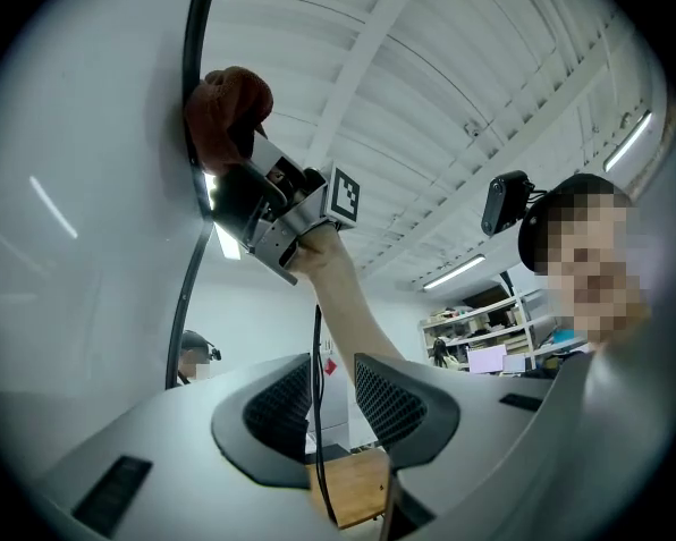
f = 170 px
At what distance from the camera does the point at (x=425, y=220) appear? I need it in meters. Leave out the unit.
1.86
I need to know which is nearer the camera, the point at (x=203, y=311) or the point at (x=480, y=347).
point at (x=203, y=311)
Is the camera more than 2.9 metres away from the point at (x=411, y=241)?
no
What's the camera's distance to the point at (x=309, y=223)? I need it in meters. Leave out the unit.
0.18
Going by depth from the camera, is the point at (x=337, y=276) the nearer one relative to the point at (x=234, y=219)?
no
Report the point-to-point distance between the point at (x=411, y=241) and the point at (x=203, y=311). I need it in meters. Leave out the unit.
2.82
